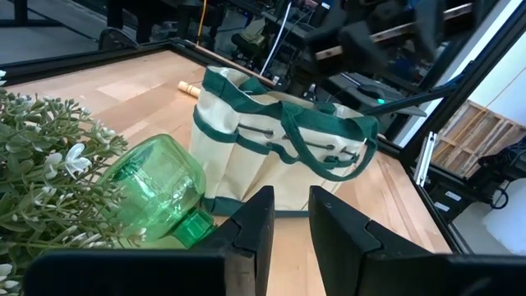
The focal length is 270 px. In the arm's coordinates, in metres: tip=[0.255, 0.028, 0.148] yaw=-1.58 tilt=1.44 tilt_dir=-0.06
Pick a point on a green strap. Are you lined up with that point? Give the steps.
Green strap: pixel (292, 110)
Spot straight below the gripper: below the picture
Offset right in the picture ≈ 0.018 m
Offset up in the picture ≈ 0.140 m
Picture right, in the arm's axes = (cos(yaw), sin(yaw)) = (cos(-1.58), sin(-1.58)) = (-0.009, -1.000)
Picture up, in the arm's axes = (-sin(yaw), cos(yaw)) = (1.000, -0.009)
Move = offset right × picture right + offset up × picture up = 0.018 × (-0.009, -1.000) + 0.140 × (1.000, -0.009) = (0.140, -0.019) m
Target = tip + move = (0.255, 0.028) + (0.140, -0.019) = (0.395, 0.009) m
Length of the move = √(0.140² + (-0.019)²) = 0.141 m
Lined up (within 0.02 m)? 0.141 ≥ 0.02, so no
